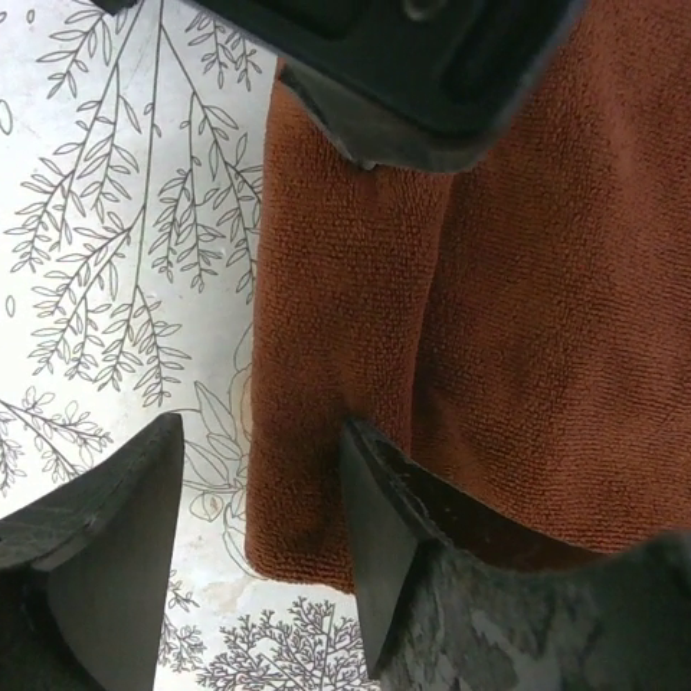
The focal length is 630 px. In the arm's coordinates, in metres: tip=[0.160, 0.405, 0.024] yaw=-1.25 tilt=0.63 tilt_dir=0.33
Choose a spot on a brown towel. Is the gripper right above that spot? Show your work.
Brown towel: at (577, 310)
Spot straight below the gripper: (259, 425)
Offset right in the picture ≈ 0.075 m
Offset up in the picture ≈ 0.028 m
Picture right, in the arm's axes = (cos(yaw), sin(yaw)) = (cos(-1.25), sin(-1.25)) = (0.315, -0.949)
Picture up, in the arm's axes = (-sin(yaw), cos(yaw)) = (0.949, 0.315)
Move = offset right * picture right + offset up * picture up = 0.075 * (0.315, -0.949) + 0.028 * (0.949, 0.315) = (0.050, -0.062) m
Target = tip + move = (0.160, 0.405) + (0.050, -0.062) = (0.210, 0.343) m
Distance to move = sqrt(0.050^2 + (-0.062)^2) = 0.080 m
Lined up (within 0.02 m)? 0.080 >= 0.02, so no
